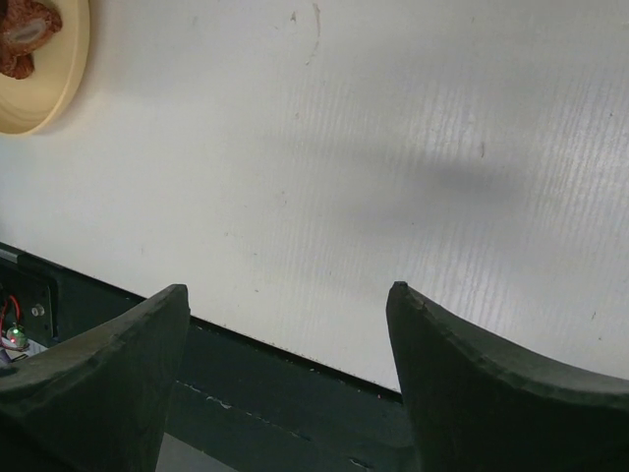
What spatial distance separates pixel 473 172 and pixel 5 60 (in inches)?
14.90

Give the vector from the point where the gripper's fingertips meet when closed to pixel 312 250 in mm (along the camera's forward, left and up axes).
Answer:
(150, -7, 9)

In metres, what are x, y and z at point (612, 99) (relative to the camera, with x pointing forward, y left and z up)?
(0.216, -0.146, 0.067)

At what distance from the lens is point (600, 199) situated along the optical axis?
226 mm

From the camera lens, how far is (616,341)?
23.7cm

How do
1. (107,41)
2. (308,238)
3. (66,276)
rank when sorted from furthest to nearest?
(66,276), (107,41), (308,238)

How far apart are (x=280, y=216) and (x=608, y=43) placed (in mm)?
205

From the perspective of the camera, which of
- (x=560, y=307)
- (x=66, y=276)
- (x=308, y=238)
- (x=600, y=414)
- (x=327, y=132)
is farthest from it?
(x=66, y=276)

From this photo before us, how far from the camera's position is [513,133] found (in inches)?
9.27

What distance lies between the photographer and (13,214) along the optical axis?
0.430 m

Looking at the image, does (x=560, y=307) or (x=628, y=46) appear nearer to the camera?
(x=628, y=46)

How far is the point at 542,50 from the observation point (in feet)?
0.730

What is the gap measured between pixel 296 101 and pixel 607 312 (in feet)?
0.716

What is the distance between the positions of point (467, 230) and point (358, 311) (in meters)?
0.090

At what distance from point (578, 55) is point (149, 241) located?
322 millimetres

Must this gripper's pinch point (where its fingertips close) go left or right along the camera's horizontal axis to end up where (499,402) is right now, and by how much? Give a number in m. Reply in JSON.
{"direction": "right", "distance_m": 0.041}

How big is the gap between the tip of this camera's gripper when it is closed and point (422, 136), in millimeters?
149

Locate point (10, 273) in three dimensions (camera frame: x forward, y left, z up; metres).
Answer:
(0.444, 0.334, -0.042)

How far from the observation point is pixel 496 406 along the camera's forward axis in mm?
74

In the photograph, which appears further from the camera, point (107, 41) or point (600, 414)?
point (107, 41)

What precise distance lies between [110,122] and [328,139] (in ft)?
0.646

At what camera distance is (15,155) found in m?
0.407

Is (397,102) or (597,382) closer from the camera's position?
(597,382)

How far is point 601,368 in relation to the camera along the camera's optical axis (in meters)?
0.243

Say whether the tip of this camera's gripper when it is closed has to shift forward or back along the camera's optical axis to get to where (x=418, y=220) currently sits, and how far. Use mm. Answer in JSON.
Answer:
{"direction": "forward", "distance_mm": 116}

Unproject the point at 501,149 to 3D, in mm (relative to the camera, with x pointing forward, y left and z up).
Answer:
(239, -103, 47)

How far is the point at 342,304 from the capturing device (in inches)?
11.75
